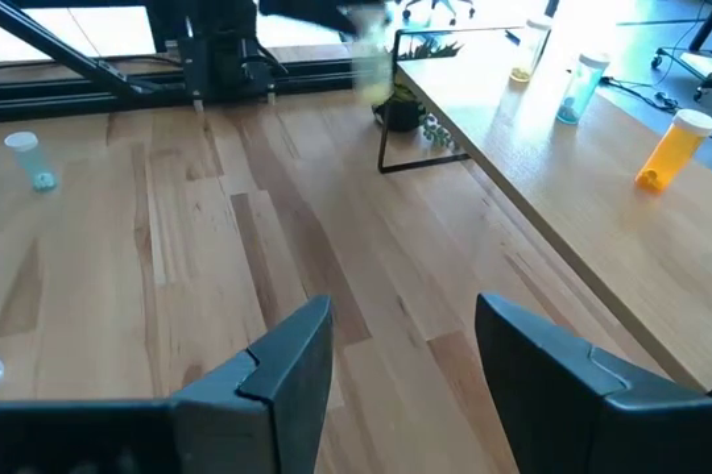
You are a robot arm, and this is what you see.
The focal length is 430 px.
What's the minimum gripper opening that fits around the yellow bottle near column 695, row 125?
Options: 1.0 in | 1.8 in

1.0 in

